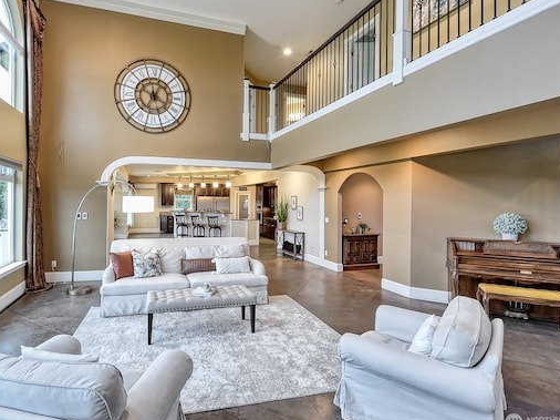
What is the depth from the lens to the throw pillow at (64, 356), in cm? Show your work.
Edge pixels: (20, 351), (98, 361)
True span across the view ≈ 38.9 cm
Apparent span = sqrt((98 - 20)^2 + (361 - 351)^2) = 79 px
Focal length ≈ 310 px
Distance = focal length * true span / apparent span = 310 * 38.9 / 79 = 152.6 cm
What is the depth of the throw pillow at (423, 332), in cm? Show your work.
Edge pixels: (431, 314), (420, 354)
True span across the view ≈ 28.1 cm
Apparent span = sqrt((431 - 420)^2 + (354 - 314)^2) = 41 px
Distance = focal length * true span / apparent span = 310 * 28.1 / 41 = 212.5 cm
